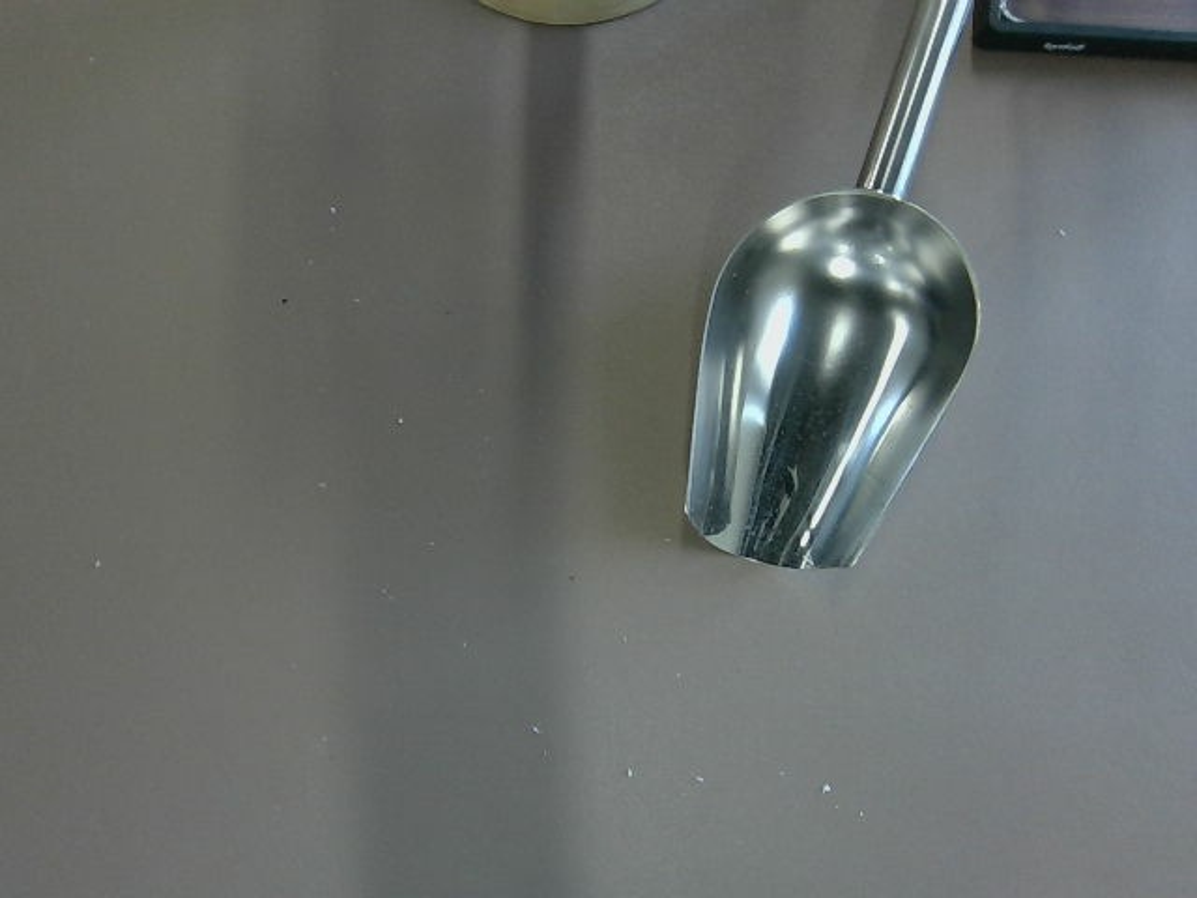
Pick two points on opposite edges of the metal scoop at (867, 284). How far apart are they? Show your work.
True size ≈ 8.9 cm
Endpoints: (748, 236), (977, 328)
Size in the image = sqrt((977 - 748)^2 + (328 - 236)^2) = 247 px
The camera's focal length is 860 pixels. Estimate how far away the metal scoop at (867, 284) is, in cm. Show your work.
Depth = focal length * true size / size in the image = 860 * 8.9 / 247 = 31.0 cm
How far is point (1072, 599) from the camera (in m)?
0.349
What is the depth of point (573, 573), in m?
0.358
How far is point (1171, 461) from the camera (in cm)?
34.8
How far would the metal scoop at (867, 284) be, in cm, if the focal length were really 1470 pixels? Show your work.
Depth = focal length * true size / size in the image = 1470 * 8.9 / 247 = 53.0 cm
